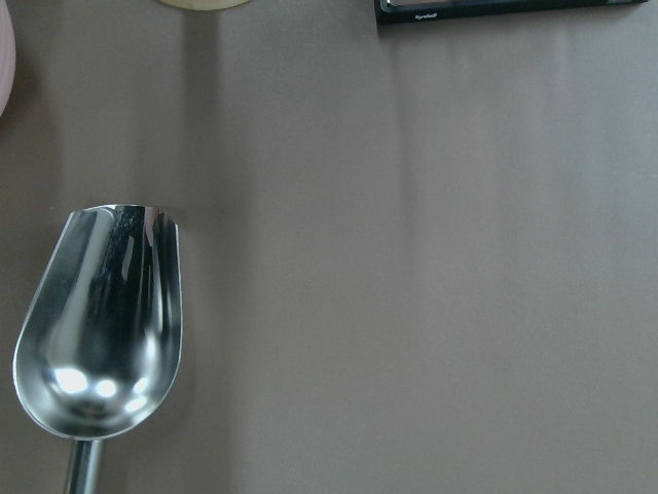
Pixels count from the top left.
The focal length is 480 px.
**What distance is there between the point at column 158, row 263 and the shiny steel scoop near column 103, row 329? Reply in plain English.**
My estimate is 5.2 centimetres.

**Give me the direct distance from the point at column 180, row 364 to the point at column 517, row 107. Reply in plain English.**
About 30.3 centimetres.

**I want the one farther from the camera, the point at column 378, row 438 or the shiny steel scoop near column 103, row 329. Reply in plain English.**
The point at column 378, row 438 is further.

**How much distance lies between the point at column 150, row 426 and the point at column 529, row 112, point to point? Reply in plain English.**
About 34.9 centimetres.

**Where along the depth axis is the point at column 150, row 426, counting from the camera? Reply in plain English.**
I'd estimate 32.5 centimetres.

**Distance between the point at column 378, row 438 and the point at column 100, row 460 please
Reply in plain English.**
About 18.1 centimetres, straight-line.

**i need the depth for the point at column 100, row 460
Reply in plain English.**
I'd estimate 29.8 centimetres.

